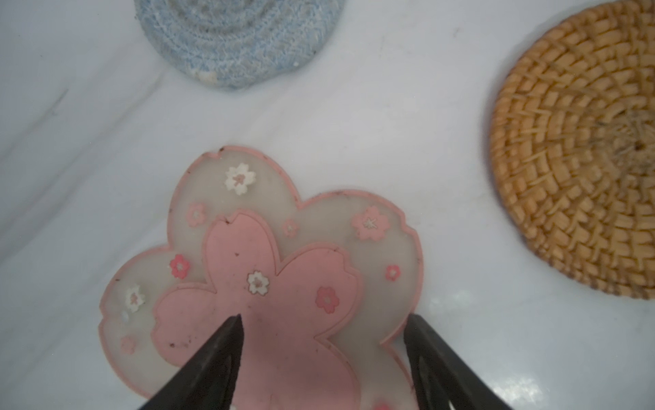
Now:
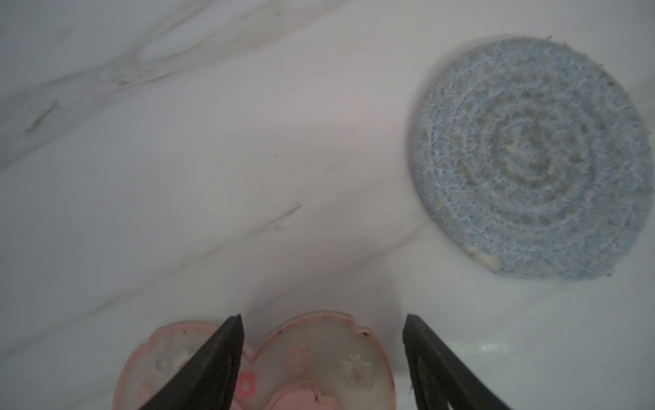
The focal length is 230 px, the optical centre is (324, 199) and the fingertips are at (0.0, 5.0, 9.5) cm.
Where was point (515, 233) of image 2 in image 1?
[225, 44]
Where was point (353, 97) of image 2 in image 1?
out of view
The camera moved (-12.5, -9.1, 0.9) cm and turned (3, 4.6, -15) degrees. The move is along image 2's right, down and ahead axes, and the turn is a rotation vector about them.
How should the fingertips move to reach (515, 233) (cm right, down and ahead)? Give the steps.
Match in image 1: (225, 44)
Lens distortion: small
Corrected for the turn = (225, 44) rotated by (-3, -4.6, 15) degrees = (249, 34)
Parallax in x = 249 - 515 = -266 px
Pixels from centre = 249 - 324 = -75 px
Depth = (focal length * move right - pixels from centre * move ahead) / parallax = (230 * (-12.5) - (-75) * 0.9) / (-266) = (-2875 - (-67.5)) / (-266) = -2807.5 / (-266) = 10.6 cm
Right of the camera = (x - centre x) * depth / focal length = (515 - 324) * 10.6 / 230 = 8.8 cm
Down from the camera = (y - centre y) * depth / focal length = (233 - 199) * 10.6 / 230 = 1.6 cm
From the fingertips = (right, down, depth) - fingertips = (8.8, 1.6, 10.6) - (0.0, 5.0, 9.5) = (8.8, -3.4, 1.1) cm
Between the fingers? no
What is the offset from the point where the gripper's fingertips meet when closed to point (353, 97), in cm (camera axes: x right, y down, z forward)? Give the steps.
Match in image 1: out of view, so can't triangulate
Depth ~ 11.2 cm
Right of the camera ~ 1.4 cm
Down from the camera ~ -4.6 cm
From the fingertips = (right, down, depth) - fingertips = (1.4, -4.6, 11.2) - (0.0, 5.0, 9.5) = (1.4, -9.6, 1.7) cm
Between the fingers? no
